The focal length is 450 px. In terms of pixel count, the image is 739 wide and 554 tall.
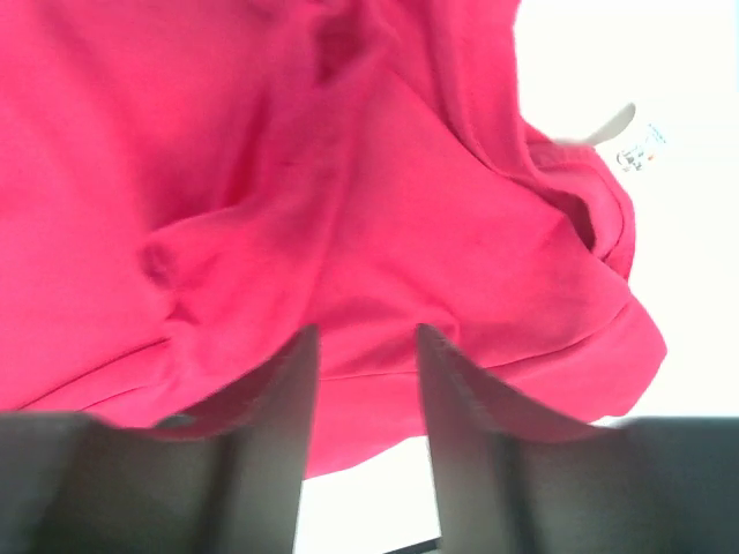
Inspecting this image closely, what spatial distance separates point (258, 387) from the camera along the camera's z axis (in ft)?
0.305

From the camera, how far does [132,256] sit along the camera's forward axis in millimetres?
195

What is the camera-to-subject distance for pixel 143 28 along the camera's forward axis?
16.0 cm

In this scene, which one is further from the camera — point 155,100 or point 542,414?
point 155,100

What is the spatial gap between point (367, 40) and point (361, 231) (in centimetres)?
7.0

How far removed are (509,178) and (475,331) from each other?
73mm

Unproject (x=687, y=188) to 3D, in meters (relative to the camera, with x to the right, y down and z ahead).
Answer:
(0.126, -0.037, 0.180)

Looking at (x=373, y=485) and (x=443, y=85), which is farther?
(x=373, y=485)

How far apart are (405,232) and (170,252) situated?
98mm

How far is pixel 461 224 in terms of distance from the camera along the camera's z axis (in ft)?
0.606

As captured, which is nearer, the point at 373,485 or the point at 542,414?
the point at 542,414

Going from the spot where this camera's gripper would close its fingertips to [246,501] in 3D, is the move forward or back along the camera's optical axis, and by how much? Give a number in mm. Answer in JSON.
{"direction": "back", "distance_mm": 74}

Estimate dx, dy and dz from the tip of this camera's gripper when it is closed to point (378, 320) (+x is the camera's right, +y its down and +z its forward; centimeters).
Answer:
(0.3, 0.0, 6.0)

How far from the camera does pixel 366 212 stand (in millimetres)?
182

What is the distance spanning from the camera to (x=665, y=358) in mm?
195

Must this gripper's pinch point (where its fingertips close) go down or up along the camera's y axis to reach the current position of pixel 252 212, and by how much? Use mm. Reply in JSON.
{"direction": "up", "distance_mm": 46}

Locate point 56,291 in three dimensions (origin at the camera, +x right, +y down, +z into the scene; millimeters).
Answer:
(-148, 4, 206)

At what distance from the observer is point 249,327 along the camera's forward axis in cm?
21.2

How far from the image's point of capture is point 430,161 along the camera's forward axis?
168 mm

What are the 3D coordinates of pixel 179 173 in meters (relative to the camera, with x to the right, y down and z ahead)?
(-0.079, -0.044, 0.181)

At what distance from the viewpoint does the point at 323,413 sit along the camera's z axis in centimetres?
23.2

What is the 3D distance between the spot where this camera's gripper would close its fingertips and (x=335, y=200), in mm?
60

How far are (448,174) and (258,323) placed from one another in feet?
0.359

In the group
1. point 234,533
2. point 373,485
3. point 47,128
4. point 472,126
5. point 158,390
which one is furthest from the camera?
point 373,485

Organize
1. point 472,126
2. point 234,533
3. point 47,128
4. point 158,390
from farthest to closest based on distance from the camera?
point 158,390 → point 47,128 → point 472,126 → point 234,533

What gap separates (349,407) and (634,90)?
0.186m

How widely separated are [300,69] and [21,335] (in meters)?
0.186
